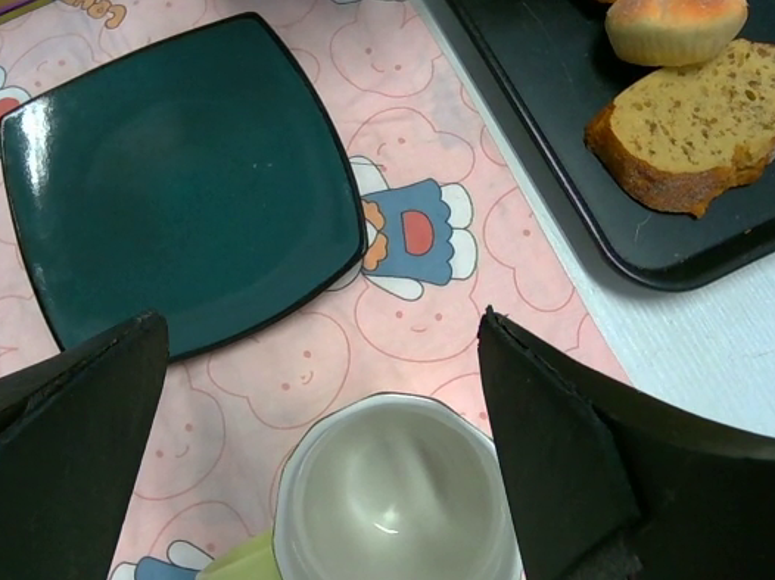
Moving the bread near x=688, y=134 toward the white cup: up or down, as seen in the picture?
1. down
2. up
1
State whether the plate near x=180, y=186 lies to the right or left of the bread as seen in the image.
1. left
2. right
1
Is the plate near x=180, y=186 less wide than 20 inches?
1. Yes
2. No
1
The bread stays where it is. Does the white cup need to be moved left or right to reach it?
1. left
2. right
2
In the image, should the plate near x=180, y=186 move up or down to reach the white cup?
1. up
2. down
2
